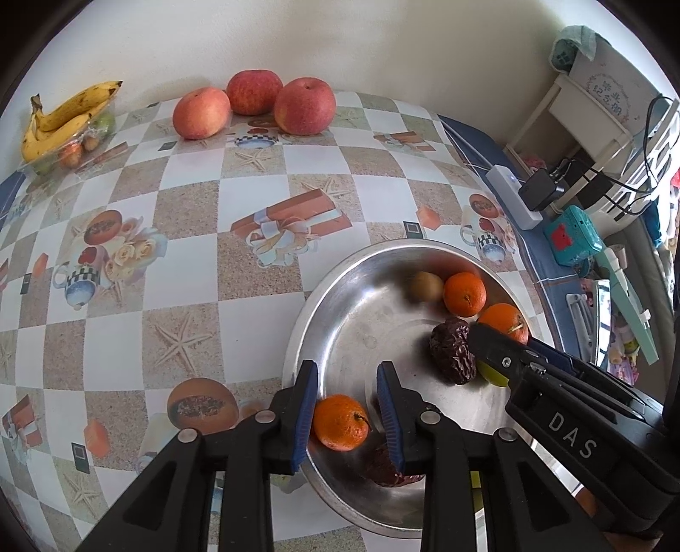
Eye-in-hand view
**From this vantage point, how far off is the surface at column 294, row 83?
1) 23.1 centimetres
2) 35.8 centimetres
3) 55.2 centimetres
4) 15.0 centimetres**
1)

**How much further away from here is the surface at column 332, row 106 than the surface at column 210, row 319?
1) 14.9 centimetres
2) 7.7 centimetres**
2)

**depth check: the surface at column 266, row 353 vs the surface at column 276, row 216, which is farther
1) the surface at column 276, row 216
2) the surface at column 266, row 353**
1)

**Which object lies further away from the lens, the surface at column 158, row 471 or the surface at column 539, row 279?
1) the surface at column 158, row 471
2) the surface at column 539, row 279**
2)

**Using depth, how far is the surface at column 294, row 83 from the surface at column 158, row 471?
1) 18.8 centimetres
2) 67.7 centimetres
3) 35.7 centimetres
4) 9.9 centimetres**
3)

